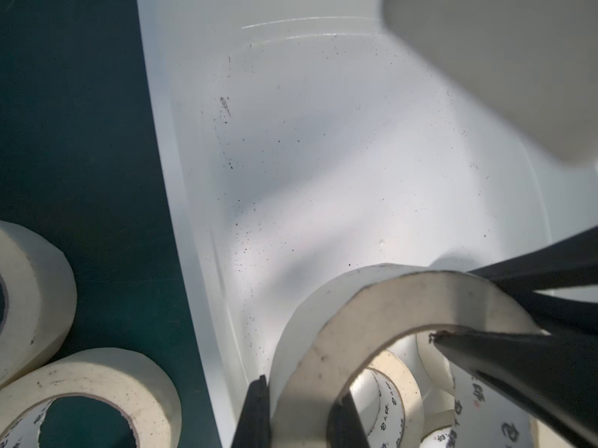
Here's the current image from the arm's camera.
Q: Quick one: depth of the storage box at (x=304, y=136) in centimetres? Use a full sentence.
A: The storage box at (x=304, y=136) appears at a camera distance of 24.2 centimeters.
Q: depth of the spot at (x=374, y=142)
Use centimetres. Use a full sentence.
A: In camera coordinates, the spot at (x=374, y=142) has a depth of 25.5 centimeters.
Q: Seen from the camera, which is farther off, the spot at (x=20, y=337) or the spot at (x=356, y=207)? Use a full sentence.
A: Between the spot at (x=20, y=337) and the spot at (x=356, y=207), the one lying at greater depth is the spot at (x=356, y=207).
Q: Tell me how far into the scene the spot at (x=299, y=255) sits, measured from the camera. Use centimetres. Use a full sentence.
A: The spot at (x=299, y=255) sits 22.8 centimeters from the camera.
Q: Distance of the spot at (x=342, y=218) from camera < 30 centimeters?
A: Yes.
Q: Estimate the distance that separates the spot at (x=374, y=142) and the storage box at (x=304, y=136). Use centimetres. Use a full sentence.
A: The spot at (x=374, y=142) and the storage box at (x=304, y=136) are 7.3 centimeters apart.
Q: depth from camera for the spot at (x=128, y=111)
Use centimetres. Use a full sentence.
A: In this image, the depth of the spot at (x=128, y=111) is roughly 21.9 centimeters.
